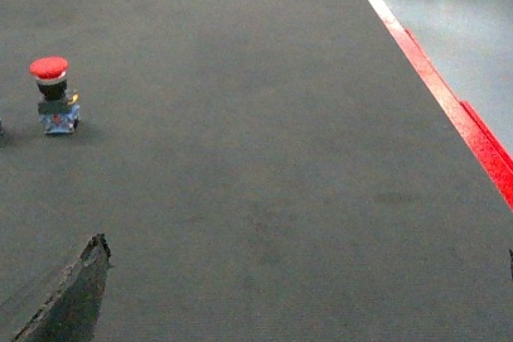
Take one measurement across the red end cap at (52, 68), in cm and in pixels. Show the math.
Physical size ≈ 3.8 cm
Edges: (29, 68), (67, 68)
Apparent size = 67 − 29 = 38 px
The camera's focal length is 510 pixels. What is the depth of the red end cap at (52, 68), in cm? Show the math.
Depth = focal length × physical size / apparent size = 510 × 3.8 / 38 = 51.0 cm
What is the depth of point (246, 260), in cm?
39.8
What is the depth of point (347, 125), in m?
0.58
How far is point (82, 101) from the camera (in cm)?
62.1
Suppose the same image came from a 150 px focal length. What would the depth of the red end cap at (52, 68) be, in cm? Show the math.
Depth = focal length × physical size / apparent size = 150 × 3.8 / 38 = 15.0 cm
